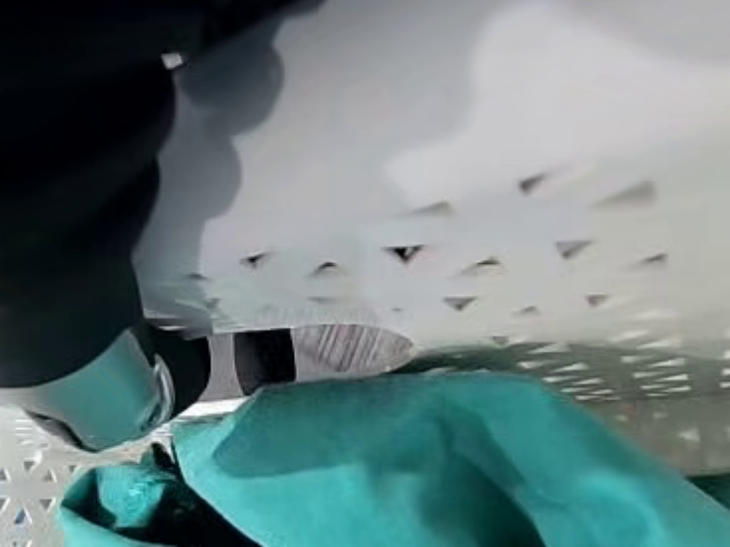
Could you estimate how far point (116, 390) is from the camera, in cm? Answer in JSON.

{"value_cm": 8.7}

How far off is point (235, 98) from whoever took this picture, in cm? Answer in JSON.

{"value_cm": 7.0}

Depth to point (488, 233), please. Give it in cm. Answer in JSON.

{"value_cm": 8.6}

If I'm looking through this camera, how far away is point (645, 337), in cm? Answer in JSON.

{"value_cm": 12.9}

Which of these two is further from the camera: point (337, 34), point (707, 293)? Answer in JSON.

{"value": "point (707, 293)"}

